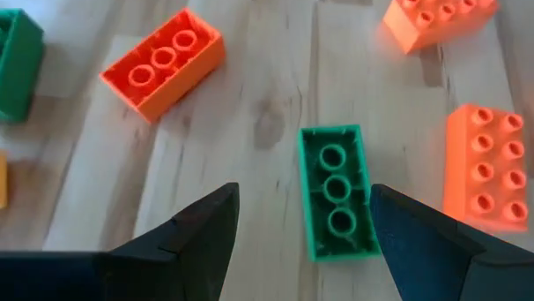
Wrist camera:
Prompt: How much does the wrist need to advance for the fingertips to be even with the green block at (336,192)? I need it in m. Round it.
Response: 0.03 meters

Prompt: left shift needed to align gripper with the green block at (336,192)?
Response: No

